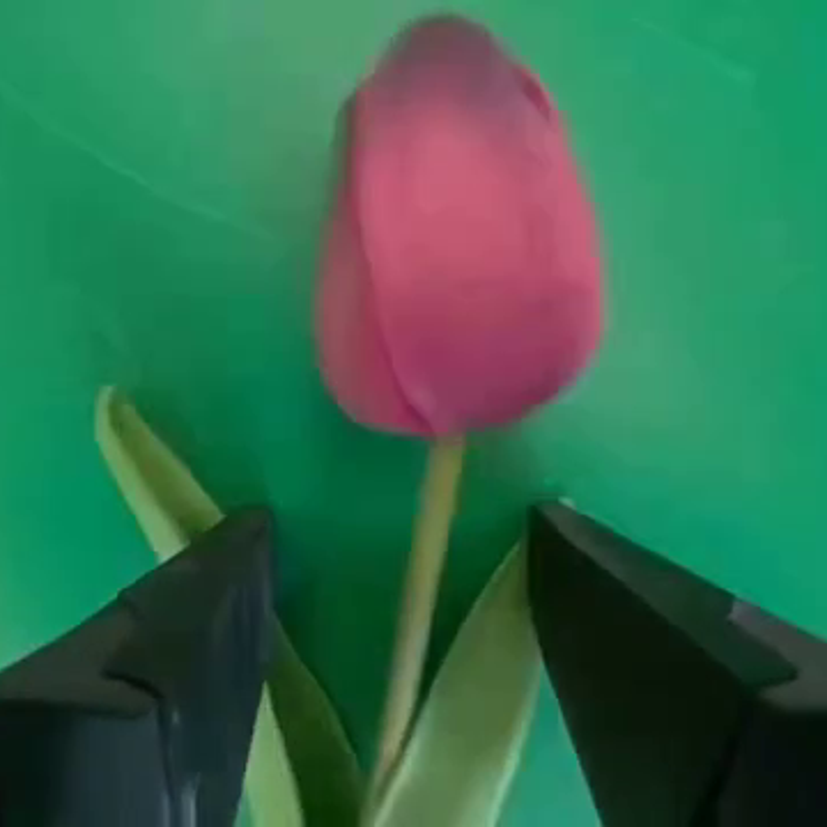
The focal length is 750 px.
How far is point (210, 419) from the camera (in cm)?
11.0
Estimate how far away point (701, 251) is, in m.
0.106
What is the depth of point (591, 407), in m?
0.108
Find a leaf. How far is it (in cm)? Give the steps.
Position in the image: (446, 789)
Edge pixels: (434, 679), (530, 724)
Size in pixels = sqrt((530 - 434)^2 + (724 - 679)^2) = 106 px
True size: about 1.5 cm
Depth = focal length * true size / size in pixels = 750 * 1.5 / 106 = 10.6 cm
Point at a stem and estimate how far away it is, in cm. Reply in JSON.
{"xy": [421, 550], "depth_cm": 10.7}
